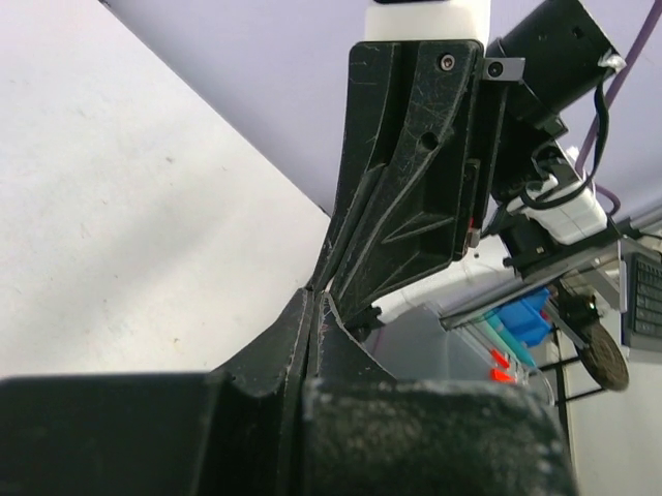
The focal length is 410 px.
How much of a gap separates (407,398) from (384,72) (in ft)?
0.559

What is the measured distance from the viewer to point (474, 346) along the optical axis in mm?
951

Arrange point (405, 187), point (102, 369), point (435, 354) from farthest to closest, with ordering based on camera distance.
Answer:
point (435, 354)
point (102, 369)
point (405, 187)

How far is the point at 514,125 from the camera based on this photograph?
0.268m

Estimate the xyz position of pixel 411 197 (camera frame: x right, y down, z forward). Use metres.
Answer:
(0.038, -0.025, 0.186)

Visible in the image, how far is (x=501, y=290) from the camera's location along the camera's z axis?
2.683 feet

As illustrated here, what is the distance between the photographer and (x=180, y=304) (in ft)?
1.880

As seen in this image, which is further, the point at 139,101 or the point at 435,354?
the point at 435,354

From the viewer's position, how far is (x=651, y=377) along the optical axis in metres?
2.226

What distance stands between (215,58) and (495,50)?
0.713m

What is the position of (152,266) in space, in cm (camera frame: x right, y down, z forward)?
(-25.0, 1.9, 57.5)

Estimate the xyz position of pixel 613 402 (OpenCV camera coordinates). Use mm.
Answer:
(1638, 861, 2310)

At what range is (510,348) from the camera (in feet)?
3.429

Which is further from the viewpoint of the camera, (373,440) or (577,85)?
(577,85)

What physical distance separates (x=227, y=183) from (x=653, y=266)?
0.736 metres

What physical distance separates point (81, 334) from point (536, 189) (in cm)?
50.4

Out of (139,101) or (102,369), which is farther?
(139,101)

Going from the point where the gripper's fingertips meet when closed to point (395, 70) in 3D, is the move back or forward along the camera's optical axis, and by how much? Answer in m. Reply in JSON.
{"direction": "forward", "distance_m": 0.028}

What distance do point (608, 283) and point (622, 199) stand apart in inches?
7.53

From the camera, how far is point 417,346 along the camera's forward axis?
833 mm

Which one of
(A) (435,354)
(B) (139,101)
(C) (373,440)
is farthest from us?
(A) (435,354)

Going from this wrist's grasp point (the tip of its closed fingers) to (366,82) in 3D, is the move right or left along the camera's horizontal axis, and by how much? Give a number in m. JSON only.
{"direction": "right", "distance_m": 0.022}

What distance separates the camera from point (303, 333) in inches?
3.99

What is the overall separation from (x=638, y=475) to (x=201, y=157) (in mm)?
2547

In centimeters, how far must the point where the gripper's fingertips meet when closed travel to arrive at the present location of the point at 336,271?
1.9

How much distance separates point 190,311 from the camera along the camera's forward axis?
57.8 centimetres

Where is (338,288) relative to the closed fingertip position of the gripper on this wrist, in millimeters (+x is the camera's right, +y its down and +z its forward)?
(9, -3, 8)
